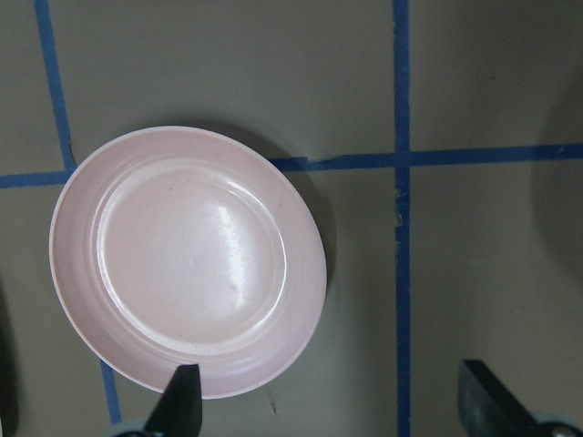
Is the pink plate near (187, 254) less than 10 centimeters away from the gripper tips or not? No.
